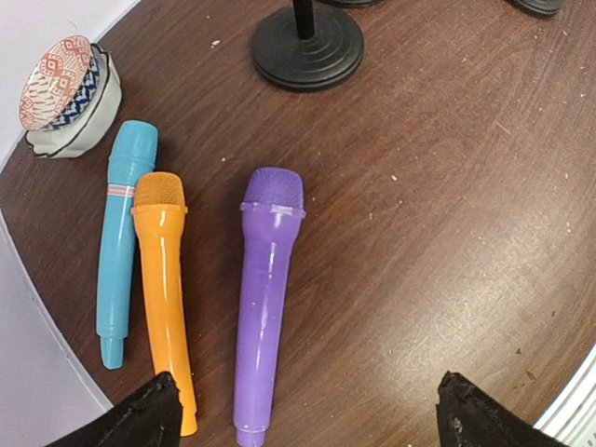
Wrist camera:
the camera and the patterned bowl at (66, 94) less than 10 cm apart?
no
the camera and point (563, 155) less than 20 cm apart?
no
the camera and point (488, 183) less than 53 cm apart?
yes
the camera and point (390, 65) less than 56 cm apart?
yes
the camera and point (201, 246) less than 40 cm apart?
yes
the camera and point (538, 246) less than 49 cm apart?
yes
